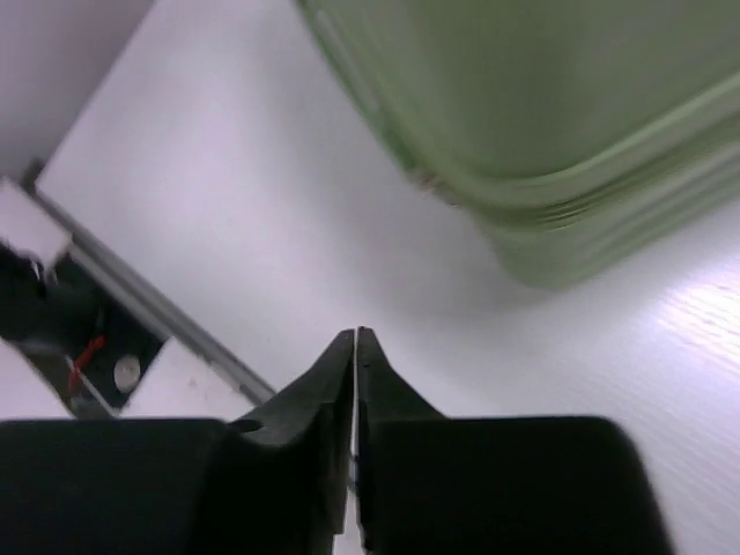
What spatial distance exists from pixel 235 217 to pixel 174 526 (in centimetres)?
40.4

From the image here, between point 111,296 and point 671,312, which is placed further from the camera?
point 111,296

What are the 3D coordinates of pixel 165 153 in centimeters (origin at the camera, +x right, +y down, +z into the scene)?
(-21.4, -12.8, 48.9)

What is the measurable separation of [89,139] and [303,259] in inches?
14.89

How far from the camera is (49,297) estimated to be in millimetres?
377

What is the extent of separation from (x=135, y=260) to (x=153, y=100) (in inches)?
8.09

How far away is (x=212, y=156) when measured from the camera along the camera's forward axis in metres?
0.457

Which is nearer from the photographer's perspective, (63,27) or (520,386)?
(520,386)

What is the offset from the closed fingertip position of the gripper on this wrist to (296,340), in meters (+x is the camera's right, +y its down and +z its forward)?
(-0.048, 0.031, 0.199)

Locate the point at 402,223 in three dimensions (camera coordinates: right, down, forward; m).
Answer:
(0.027, -0.037, 0.345)

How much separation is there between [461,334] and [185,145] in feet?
1.164

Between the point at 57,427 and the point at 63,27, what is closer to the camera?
the point at 57,427

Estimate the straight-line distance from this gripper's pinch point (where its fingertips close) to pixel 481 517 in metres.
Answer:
0.118

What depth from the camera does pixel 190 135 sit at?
1.578 ft

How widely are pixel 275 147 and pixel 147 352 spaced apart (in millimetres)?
215

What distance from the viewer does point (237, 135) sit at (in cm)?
45.0

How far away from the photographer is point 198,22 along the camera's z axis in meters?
0.547

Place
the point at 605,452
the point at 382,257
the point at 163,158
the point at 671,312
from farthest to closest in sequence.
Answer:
the point at 163,158
the point at 382,257
the point at 671,312
the point at 605,452

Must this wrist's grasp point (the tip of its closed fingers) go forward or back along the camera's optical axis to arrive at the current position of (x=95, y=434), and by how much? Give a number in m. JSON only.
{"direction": "back", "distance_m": 0.115}

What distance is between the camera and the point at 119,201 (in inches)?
19.51

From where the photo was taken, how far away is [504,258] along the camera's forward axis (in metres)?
0.303

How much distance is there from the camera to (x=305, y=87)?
43.0 centimetres

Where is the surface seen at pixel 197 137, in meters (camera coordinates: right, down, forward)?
(-0.175, -0.141, 0.476)

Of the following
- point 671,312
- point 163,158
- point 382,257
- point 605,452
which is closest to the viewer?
point 605,452

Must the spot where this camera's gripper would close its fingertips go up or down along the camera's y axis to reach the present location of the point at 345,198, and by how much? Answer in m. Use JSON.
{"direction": "up", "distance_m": 0.081}

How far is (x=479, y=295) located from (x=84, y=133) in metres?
0.535

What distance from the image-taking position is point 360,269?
0.346m
